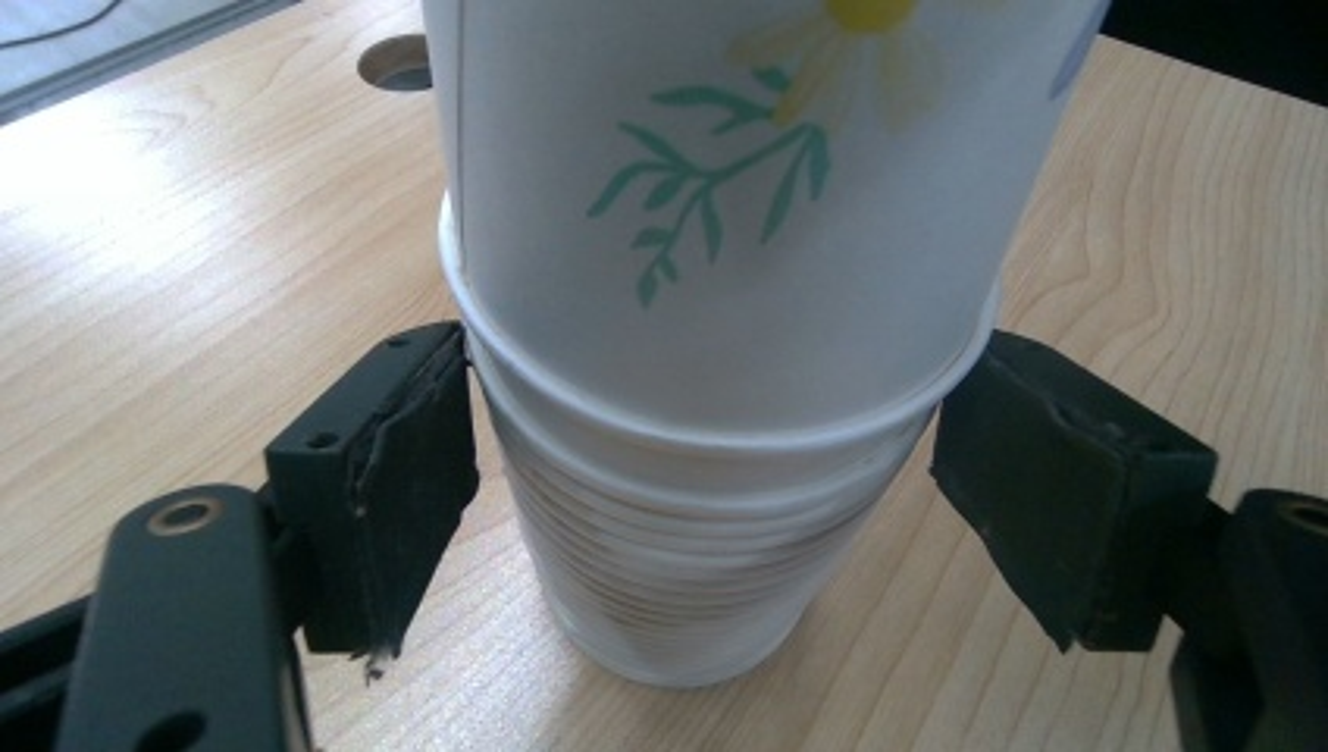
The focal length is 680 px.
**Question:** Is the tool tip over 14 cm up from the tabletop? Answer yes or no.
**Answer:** No

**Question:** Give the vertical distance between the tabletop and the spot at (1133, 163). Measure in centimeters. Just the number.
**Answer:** 0.0

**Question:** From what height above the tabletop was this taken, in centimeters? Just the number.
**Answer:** 17.1

